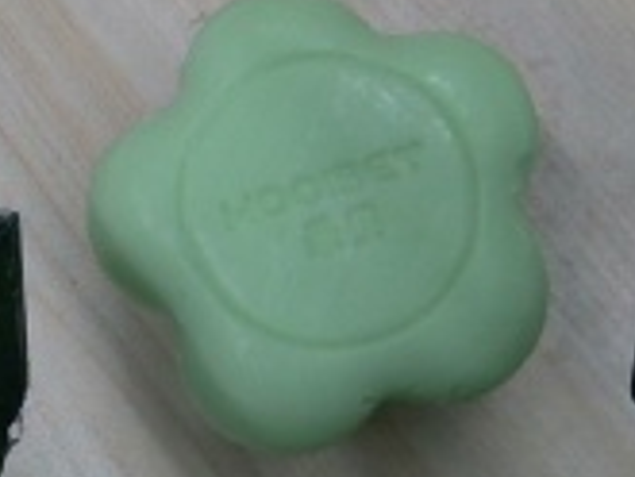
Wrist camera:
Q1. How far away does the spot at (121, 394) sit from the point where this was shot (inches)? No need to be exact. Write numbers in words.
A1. Five inches

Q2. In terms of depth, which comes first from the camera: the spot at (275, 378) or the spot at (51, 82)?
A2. The spot at (275, 378)

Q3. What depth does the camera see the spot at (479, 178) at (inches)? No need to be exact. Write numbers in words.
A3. Four inches

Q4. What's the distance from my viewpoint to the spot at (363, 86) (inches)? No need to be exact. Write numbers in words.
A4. Four inches

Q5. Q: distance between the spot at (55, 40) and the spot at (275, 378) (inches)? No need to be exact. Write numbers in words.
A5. Three inches

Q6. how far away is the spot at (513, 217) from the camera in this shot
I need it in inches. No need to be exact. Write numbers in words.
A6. Four inches

